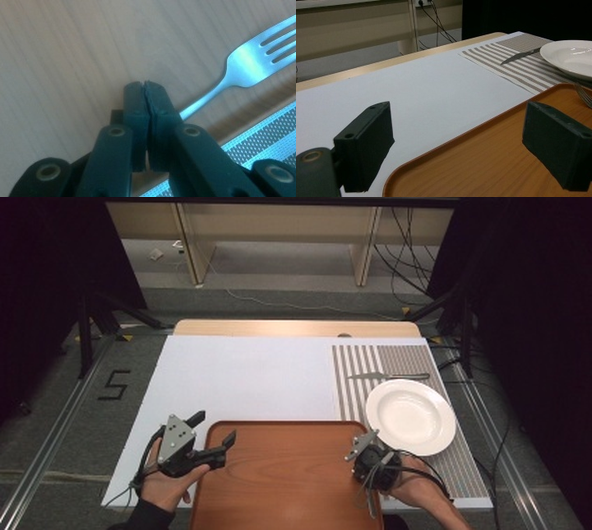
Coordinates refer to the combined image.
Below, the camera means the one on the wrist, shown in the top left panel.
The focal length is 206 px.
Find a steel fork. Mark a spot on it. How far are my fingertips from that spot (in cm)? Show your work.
Where the fingertips would meet: pixel (139, 95), depth ≈ 11.2 cm
Steel fork: pixel (250, 59), depth ≈ 12.5 cm
Ahead = object depth − fingertip depth = 12.5 − 11.2 = 1.3 cm
Right of the fingertips ≈ 6.8 cm
Down from the fingertips ≈ -2.1 cm
Straight-line distance = √(ahead² + right² + down²) = √(1.3² + 6.8² + (-2.1)²) = 7.2 cm
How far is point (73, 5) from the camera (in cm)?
12.1
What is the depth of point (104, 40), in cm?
12.2
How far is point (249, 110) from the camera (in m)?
0.124
